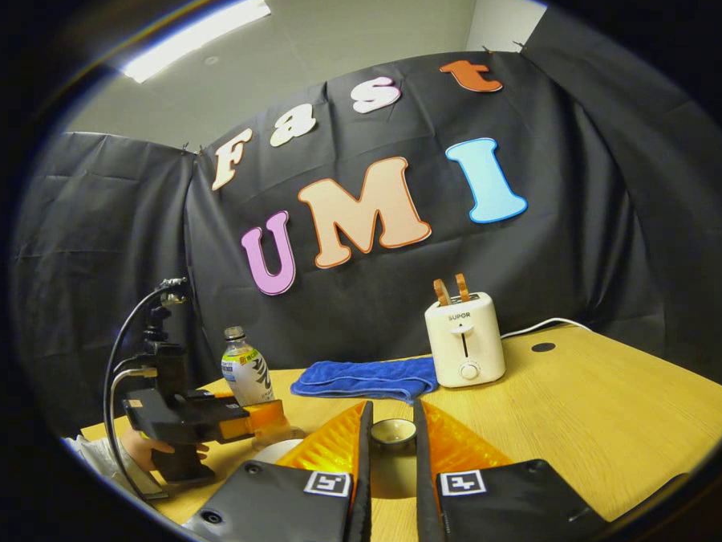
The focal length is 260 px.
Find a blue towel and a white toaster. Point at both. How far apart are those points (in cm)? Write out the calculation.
Blue towel: at (398, 380), depth ≈ 47.1 cm
White toaster: at (462, 326), depth ≈ 41.0 cm
Difference in the image plane ≈ 16.6 cm
Depth difference = 47.1 - 41.0 = 6.1 cm
Total distance = √(difference in the image plane² + depth difference²) = √(16.6² + 6.1²) = 17.7 cm
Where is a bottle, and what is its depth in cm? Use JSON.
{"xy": [245, 368], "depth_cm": 27.6}
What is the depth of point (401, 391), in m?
0.430
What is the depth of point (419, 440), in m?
0.096
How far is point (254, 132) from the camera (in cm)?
97.5
